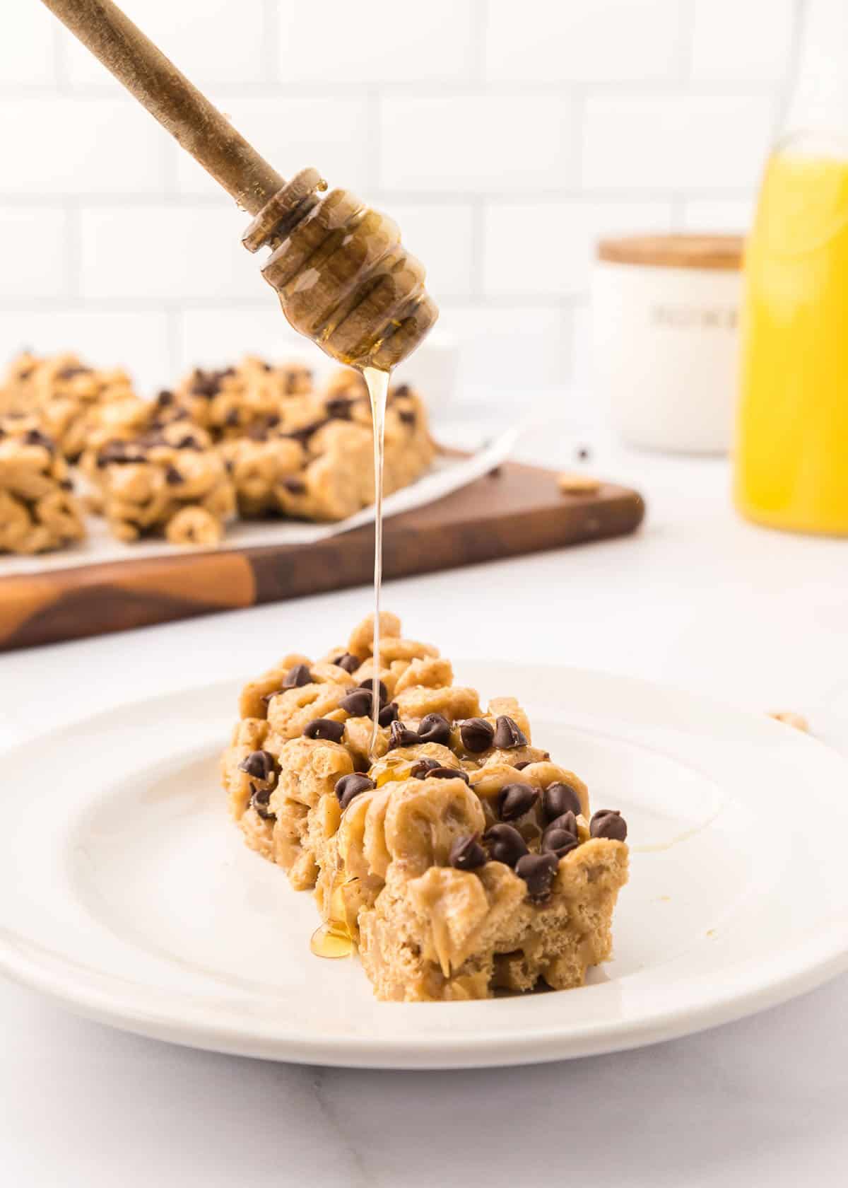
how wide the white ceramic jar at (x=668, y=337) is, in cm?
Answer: ~9.1 cm
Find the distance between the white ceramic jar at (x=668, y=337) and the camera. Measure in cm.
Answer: ~149.9 cm
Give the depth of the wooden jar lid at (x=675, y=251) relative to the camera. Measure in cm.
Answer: ~148.7 cm
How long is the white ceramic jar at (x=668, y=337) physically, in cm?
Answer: ~13.8 cm
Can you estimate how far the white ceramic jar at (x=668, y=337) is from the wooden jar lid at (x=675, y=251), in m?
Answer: ~0.055 m
